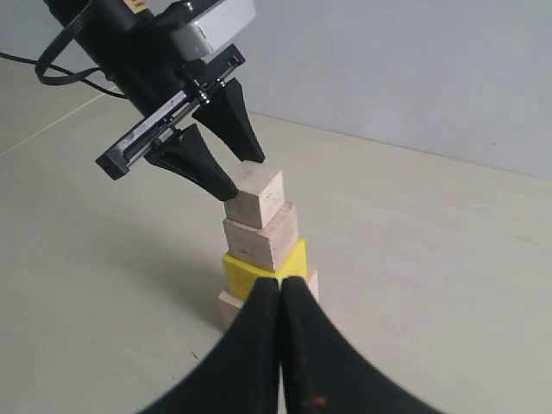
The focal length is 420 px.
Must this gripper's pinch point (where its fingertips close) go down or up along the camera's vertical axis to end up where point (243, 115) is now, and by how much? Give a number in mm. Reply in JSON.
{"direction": "up", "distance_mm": 97}

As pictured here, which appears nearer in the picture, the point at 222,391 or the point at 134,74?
the point at 222,391

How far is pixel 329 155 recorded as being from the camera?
74.4 cm

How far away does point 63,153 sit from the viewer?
2.652ft

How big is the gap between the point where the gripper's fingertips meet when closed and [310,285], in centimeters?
34.7

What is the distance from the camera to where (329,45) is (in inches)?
26.78

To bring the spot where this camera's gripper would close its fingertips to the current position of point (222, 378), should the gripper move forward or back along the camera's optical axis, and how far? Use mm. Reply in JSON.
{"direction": "back", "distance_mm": 49}

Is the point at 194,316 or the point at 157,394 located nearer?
the point at 157,394

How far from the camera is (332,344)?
8.2 cm

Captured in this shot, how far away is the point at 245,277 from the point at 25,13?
1.00 meters

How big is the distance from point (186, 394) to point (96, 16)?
31.2cm

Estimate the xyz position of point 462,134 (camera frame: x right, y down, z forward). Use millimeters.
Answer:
(293, -86, 669)

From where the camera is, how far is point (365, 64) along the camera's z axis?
671 mm

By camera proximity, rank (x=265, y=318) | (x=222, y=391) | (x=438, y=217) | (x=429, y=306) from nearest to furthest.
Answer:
(x=222, y=391) < (x=265, y=318) < (x=429, y=306) < (x=438, y=217)

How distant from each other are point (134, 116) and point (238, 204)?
0.61 meters

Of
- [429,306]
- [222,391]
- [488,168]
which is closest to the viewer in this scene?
[222,391]

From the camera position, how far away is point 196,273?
0.57m

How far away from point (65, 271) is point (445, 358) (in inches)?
19.51

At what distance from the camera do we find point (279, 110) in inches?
32.29

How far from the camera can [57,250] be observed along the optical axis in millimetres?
623

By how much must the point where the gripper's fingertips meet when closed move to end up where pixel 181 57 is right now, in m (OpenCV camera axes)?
(-0.067, -0.126, 0.180)

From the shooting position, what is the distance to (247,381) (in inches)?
2.72

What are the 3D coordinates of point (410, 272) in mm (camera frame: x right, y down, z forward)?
(174, 108, 550)

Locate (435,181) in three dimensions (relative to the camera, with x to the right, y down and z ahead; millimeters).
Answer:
(253, -12, 675)

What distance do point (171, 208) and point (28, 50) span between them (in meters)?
0.78

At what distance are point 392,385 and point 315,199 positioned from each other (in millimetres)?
597
